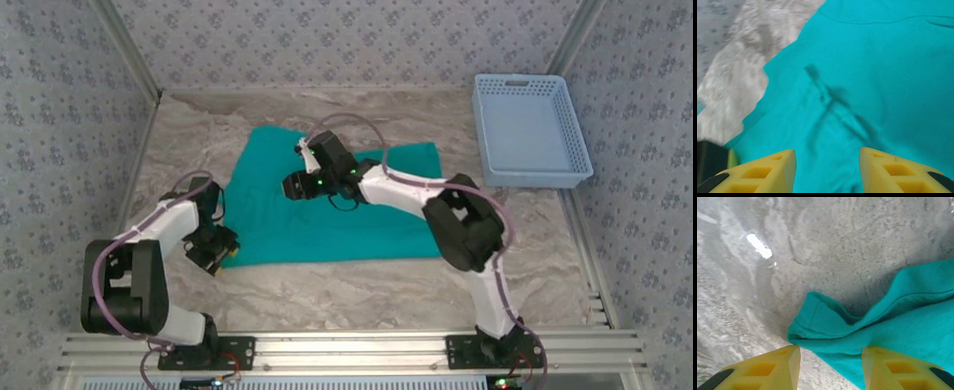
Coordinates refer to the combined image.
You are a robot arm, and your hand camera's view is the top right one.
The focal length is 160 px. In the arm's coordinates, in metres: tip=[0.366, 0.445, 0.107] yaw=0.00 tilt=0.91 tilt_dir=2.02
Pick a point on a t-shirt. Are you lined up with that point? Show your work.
T-shirt: pixel (877, 60)
Spot straight below the gripper: (865, 154)
Offset right in the image ≈ 0.025 m
Offset up in the image ≈ 0.097 m
Image right, in the arm's axes = (cos(yaw), sin(yaw)) = (cos(0.00), sin(0.00)) = (1.000, 0.000)
Image up, in the arm's axes = (-sin(yaw), cos(yaw)) = (0.000, 1.000)
Move = offset right × image right + offset up × image up = 0.025 × (1.000, 0.000) + 0.097 × (0.000, 1.000) = (0.025, 0.097) m
New position = tip + move = (0.366, 0.445) + (0.025, 0.097) = (0.391, 0.542) m
Distance to move = √(0.025² + 0.097²) = 0.100 m
Lined up (within 0.02 m)? 0.100 ≥ 0.02, so no
